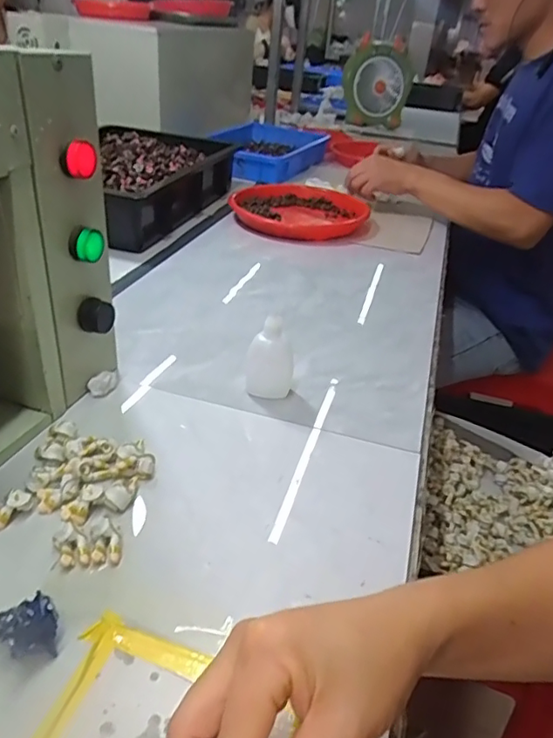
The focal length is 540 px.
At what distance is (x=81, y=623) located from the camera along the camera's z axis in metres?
0.319

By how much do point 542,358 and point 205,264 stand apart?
79.4 cm

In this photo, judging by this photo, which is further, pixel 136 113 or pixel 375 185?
pixel 136 113

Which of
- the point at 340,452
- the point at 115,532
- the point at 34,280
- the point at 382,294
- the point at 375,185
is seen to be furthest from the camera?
the point at 375,185

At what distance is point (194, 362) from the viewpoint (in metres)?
0.567

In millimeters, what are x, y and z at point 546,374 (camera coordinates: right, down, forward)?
(600, 13, 1194)

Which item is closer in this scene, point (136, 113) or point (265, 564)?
point (265, 564)

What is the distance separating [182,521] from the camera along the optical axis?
39.1 cm

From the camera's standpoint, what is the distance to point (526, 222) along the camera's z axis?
3.073ft

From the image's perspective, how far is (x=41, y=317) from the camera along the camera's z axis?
0.422m

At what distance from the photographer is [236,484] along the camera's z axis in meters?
0.432

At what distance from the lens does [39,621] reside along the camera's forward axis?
29.6 centimetres

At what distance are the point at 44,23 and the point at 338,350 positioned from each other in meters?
1.050

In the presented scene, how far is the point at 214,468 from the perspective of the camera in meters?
0.444

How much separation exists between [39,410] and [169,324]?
211 mm

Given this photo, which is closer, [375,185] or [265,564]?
[265,564]

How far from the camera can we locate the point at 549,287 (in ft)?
3.461

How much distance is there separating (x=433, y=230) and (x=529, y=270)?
200 millimetres

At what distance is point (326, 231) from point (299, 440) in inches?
21.96

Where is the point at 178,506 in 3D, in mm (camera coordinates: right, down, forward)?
(-73, 103, 402)

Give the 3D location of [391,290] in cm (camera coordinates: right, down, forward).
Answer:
(16.1, -11.0, 75.5)

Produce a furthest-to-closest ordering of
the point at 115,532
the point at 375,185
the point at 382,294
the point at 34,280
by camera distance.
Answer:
the point at 375,185 > the point at 382,294 > the point at 34,280 > the point at 115,532

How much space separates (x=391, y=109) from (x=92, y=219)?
1.884m
